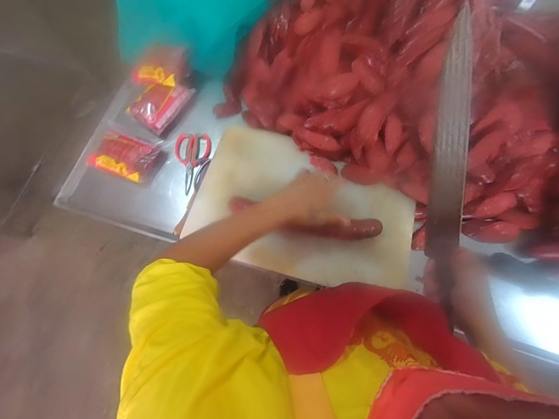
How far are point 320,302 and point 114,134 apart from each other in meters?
0.558

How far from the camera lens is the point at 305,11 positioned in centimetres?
50.0

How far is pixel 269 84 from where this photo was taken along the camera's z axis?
21.35 inches

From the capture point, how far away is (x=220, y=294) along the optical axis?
127.5cm

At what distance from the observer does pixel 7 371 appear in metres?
1.208

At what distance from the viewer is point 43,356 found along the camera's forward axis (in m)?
1.254

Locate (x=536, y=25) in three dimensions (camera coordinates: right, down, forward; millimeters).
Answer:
(717, -513, 682)

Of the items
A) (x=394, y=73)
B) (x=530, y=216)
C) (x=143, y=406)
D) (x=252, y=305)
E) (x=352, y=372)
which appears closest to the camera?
(x=143, y=406)

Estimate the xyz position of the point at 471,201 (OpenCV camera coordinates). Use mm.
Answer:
(407, -17, 518)

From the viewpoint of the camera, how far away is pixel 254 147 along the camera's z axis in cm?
54.7

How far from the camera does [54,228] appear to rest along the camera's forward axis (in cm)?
140.2

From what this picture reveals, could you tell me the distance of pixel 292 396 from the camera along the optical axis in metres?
0.169

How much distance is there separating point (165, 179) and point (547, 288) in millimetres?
807

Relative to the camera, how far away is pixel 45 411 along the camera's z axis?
4.017 feet

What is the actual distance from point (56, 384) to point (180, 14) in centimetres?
176.4

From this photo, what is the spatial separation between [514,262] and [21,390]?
6.608 feet

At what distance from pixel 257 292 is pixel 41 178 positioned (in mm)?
1389

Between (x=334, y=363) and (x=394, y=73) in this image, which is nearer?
(x=334, y=363)

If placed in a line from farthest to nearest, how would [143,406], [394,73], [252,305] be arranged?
[252,305] → [394,73] → [143,406]

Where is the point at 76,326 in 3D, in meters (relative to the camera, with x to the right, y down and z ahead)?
(-1.089, 0.627, 1.317)

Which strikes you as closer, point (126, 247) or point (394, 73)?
point (394, 73)

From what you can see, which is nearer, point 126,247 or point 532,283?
point 532,283

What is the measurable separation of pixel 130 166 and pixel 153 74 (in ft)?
0.745
